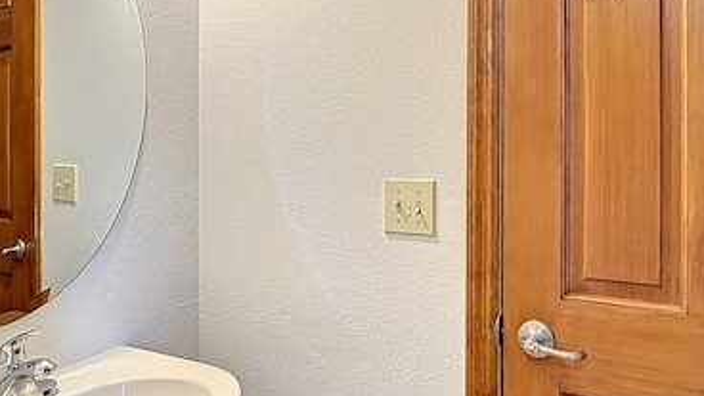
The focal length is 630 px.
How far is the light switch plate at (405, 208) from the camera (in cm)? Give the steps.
Opposite edges: (410, 178), (410, 236)
Actual size: about 11.1 cm
Size in the image = 236 - 178 = 58 px
Depth = focal length * actual size / size in the image = 630 * 11.1 / 58 = 120.6 cm
